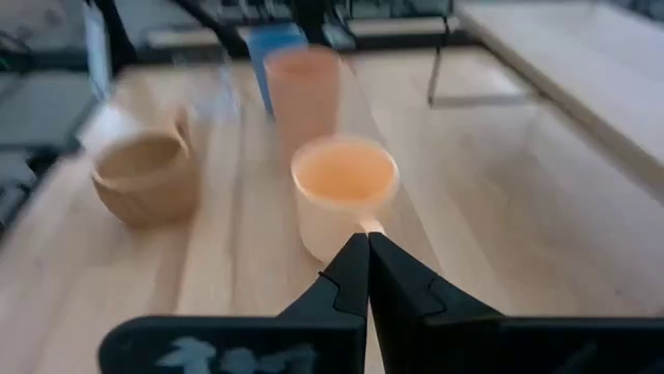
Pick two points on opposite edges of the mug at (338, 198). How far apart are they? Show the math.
Actual size: about 7.9 cm
Opposite edges: (296, 204), (396, 190)
Apparent size = sqrt((396 - 296)^2 + (204 - 190)^2) = 101 px
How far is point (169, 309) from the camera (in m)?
0.28
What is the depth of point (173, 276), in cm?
29.9
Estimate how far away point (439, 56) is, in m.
0.64
